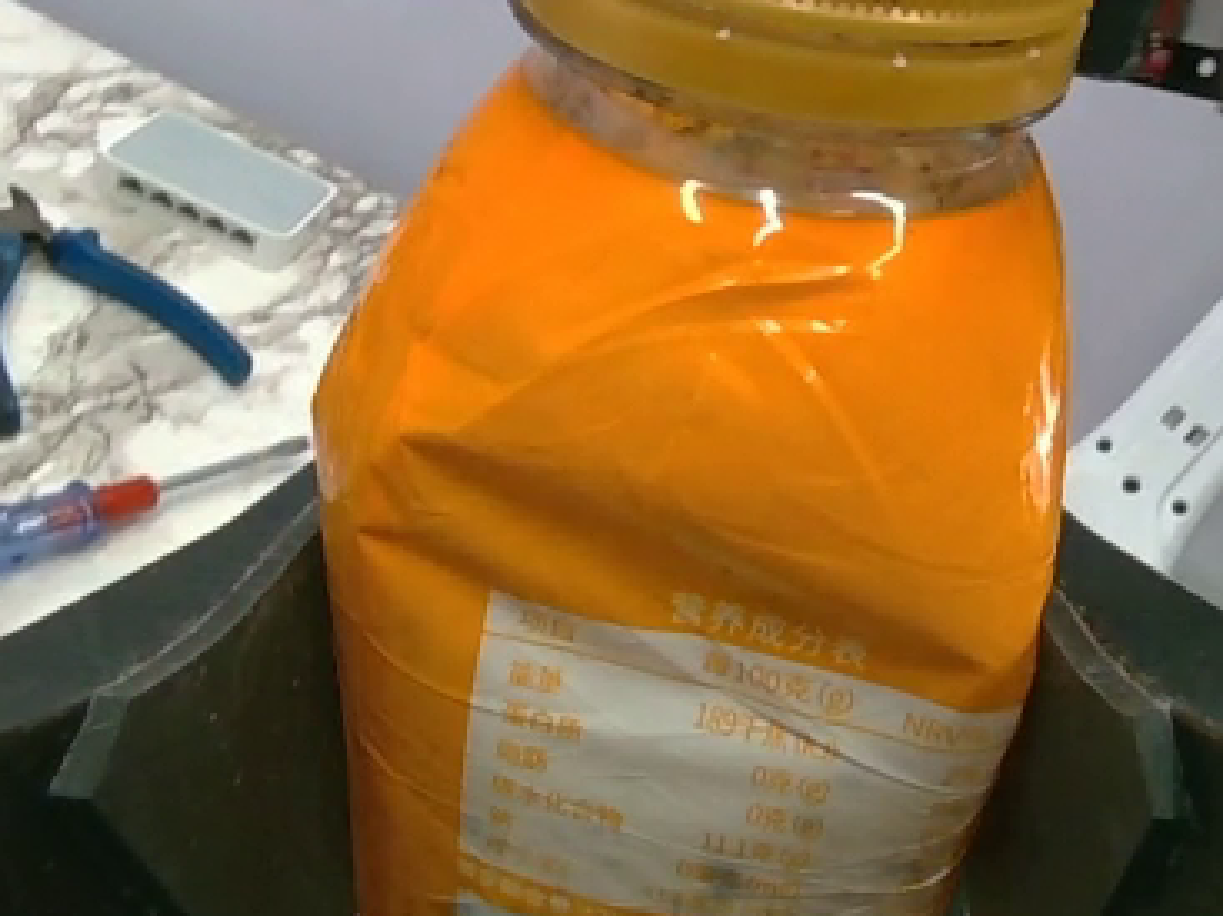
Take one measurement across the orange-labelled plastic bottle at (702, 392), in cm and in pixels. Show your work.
True size ≈ 5.2 cm
Edge pixels: (335, 357), (1061, 427)
Size in pixels = √((1061 − 335)² + (427 − 357)²) = 729 px
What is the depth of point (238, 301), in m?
0.634
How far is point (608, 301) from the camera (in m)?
0.083
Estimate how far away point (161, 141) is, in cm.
68.3
